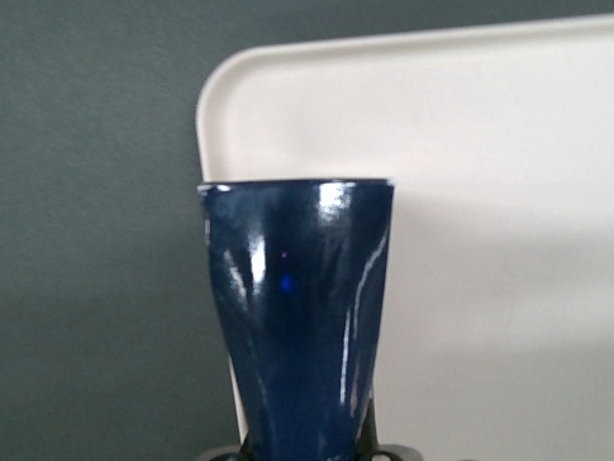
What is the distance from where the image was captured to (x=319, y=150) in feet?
0.756

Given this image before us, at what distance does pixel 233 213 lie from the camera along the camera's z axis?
11.8 centimetres

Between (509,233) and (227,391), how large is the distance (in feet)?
0.530

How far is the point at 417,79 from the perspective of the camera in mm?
224

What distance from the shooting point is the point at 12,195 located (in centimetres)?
24.4

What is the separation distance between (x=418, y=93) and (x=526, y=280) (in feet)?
0.342

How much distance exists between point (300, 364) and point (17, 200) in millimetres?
194

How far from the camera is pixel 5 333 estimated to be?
0.253 metres

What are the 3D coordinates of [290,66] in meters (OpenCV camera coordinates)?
(-0.007, -0.074, 0.228)

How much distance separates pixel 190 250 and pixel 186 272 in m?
0.011

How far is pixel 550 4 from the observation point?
0.216 meters

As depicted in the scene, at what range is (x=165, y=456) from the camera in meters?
0.256

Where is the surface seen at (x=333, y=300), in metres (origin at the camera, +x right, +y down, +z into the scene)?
(0.006, 0.017, 0.115)

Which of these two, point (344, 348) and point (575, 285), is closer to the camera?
point (344, 348)

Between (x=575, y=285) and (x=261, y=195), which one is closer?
(x=261, y=195)

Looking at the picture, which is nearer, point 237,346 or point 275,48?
point 237,346

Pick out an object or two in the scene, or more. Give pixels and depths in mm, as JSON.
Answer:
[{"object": "cookie box", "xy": [301, 328], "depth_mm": 114}]

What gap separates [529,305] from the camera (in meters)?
0.234
